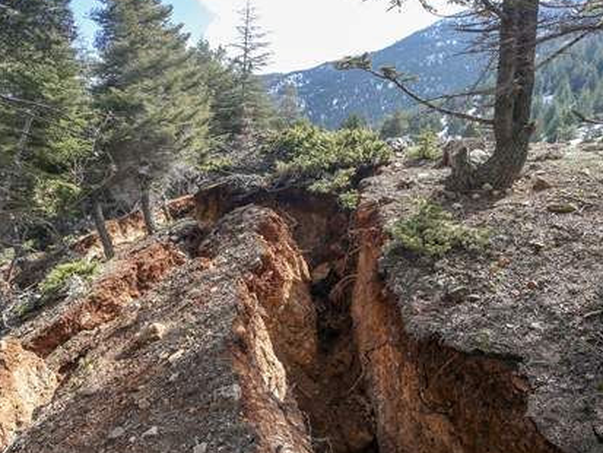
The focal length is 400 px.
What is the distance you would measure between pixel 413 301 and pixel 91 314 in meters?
4.33

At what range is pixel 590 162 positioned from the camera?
251 inches

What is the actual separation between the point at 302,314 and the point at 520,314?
10.2 feet

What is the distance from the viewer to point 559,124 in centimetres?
4284

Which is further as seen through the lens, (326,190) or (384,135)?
(384,135)

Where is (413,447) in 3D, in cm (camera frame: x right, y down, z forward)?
(105, 209, 390)

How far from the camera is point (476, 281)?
4.06 m

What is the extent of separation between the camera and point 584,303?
3.42 m

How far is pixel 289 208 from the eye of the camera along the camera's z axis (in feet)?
27.2

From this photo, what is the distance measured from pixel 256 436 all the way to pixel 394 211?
375cm

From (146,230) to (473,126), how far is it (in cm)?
999

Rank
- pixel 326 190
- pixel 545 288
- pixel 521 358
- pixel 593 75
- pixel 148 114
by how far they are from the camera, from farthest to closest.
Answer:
1. pixel 593 75
2. pixel 148 114
3. pixel 326 190
4. pixel 545 288
5. pixel 521 358

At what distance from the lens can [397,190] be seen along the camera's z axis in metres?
6.71

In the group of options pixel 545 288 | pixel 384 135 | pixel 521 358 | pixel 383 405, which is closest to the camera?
pixel 521 358

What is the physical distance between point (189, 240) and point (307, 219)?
2.43 metres

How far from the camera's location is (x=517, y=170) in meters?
5.90

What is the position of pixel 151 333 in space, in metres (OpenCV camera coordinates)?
(-1.67, 1.18, 4.32)

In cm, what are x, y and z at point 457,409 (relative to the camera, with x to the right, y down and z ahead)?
(127, 151, 342)

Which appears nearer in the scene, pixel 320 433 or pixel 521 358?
pixel 521 358

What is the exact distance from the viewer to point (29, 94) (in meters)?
8.29

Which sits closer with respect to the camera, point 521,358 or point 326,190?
point 521,358

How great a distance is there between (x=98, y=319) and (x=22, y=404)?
1.47 metres

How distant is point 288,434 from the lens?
3371 mm
